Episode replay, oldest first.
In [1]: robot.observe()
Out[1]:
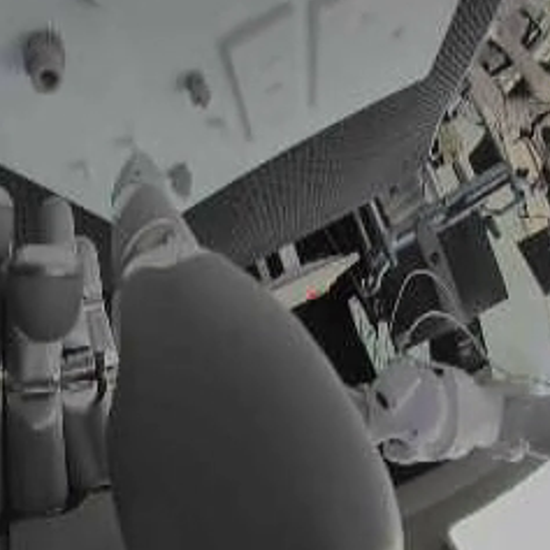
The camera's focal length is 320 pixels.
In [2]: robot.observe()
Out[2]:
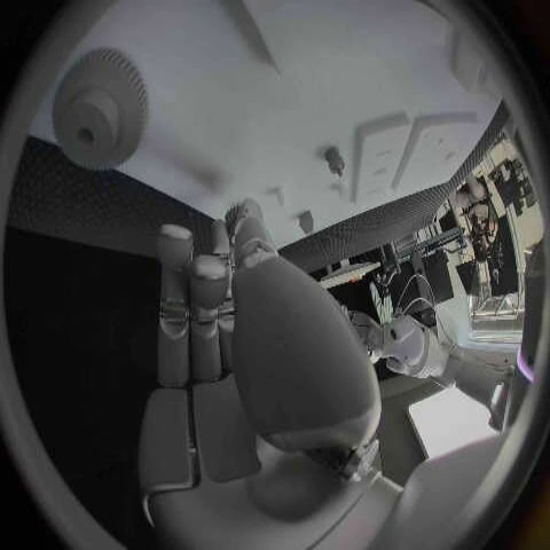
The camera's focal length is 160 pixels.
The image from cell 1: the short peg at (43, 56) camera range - 10.8cm
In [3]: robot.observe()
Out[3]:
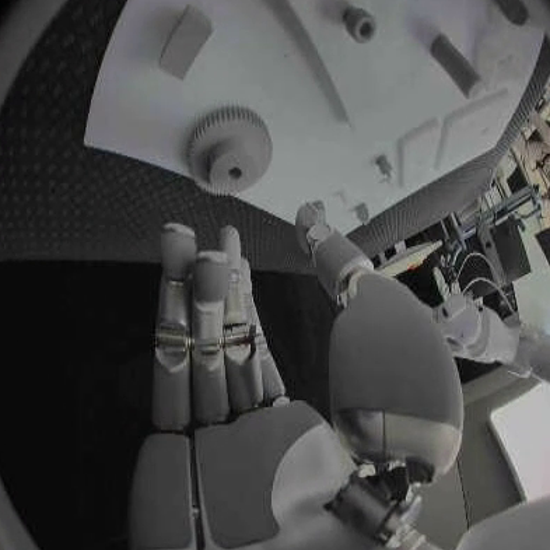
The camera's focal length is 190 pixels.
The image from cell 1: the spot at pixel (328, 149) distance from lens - 40.4cm
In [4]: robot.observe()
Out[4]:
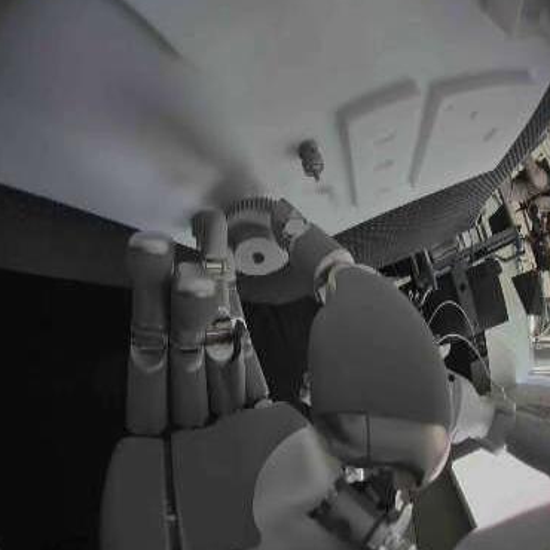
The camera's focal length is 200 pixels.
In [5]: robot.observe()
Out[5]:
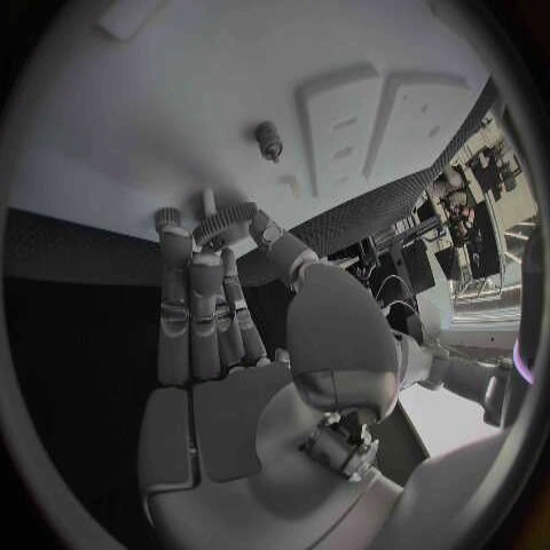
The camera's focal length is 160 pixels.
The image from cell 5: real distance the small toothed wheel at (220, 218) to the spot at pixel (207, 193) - 2.3cm
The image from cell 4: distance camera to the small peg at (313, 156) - 11.4cm
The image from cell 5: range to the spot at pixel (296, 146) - 9.7cm
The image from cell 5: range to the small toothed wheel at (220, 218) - 10.3cm
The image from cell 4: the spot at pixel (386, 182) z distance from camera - 16.2cm
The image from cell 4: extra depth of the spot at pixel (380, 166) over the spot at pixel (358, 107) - 4.4cm
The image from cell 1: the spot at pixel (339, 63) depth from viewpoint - 25.2cm
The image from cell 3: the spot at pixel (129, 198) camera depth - 12.8cm
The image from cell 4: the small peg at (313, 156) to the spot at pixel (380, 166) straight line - 6.6cm
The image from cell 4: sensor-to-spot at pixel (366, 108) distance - 9.4cm
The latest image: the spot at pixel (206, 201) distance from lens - 10.6cm
